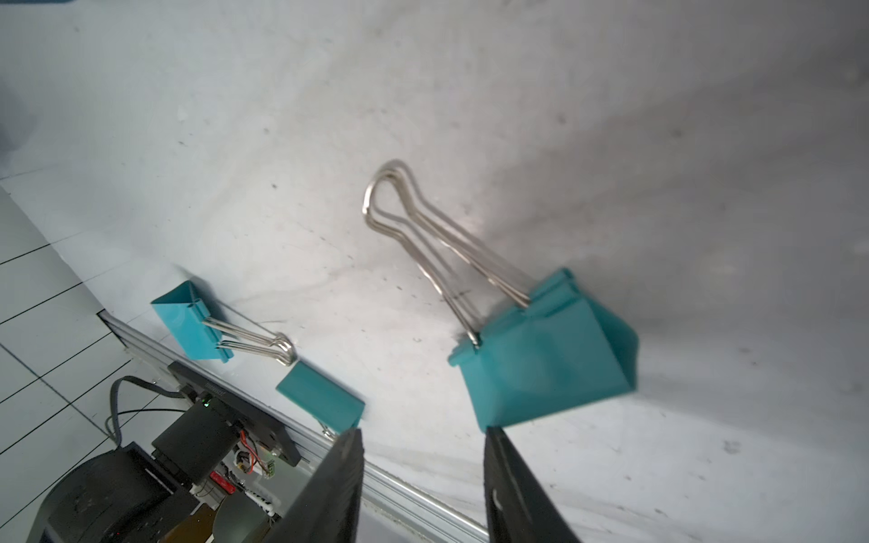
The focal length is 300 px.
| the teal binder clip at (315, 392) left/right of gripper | left |
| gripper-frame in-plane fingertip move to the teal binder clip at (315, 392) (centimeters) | left 6.5, down 5.0 |
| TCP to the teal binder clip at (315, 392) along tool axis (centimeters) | 6.6 |
